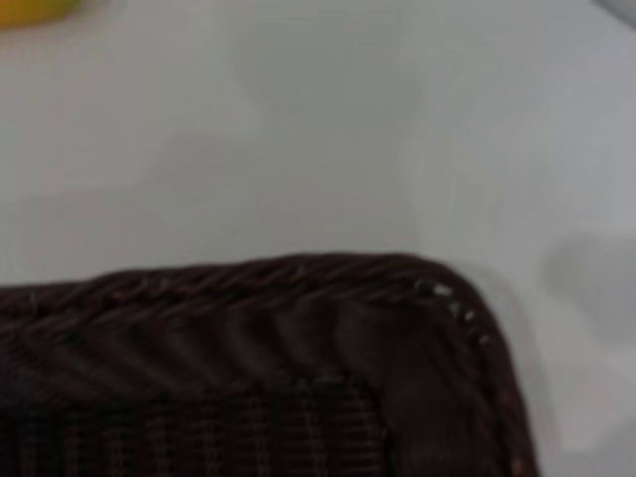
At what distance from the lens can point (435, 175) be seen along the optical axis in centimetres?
32.9

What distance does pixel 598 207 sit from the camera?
0.320m

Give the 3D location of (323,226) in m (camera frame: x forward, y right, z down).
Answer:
(0.323, -0.001, -0.007)

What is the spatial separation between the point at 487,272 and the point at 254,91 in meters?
0.166

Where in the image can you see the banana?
(31,7)

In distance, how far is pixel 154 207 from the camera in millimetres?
330

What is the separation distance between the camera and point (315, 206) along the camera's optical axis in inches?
12.85

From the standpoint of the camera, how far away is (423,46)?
35.4 cm

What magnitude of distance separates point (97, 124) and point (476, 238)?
221mm

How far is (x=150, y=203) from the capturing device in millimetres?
331

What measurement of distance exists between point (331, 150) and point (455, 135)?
0.070 m

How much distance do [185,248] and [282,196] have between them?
0.195 feet

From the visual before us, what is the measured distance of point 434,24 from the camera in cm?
35.8

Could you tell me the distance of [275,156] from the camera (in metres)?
0.336

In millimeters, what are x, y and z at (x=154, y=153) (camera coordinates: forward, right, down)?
(340, -96, -49)
